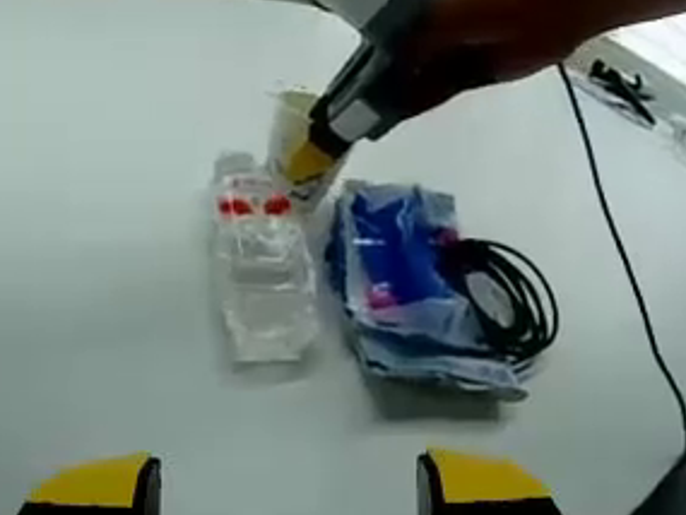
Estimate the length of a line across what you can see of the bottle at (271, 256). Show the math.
Physical size: about 5.7 cm
Edge pixels: (215, 261), (309, 253)
Size in the image = sqrt((309 - 215)^2 + (261 - 253)^2) = 94 px
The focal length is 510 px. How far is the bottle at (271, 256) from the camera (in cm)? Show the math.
Distance = focal length * physical size / size in the image = 510 * 5.7 / 94 = 30.9 cm
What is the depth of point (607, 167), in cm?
78.8
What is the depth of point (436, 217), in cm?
40.7
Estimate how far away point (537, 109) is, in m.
0.948
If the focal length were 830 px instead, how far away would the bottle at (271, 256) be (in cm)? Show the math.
Distance = focal length * physical size / size in the image = 830 * 5.7 / 94 = 50.3 cm
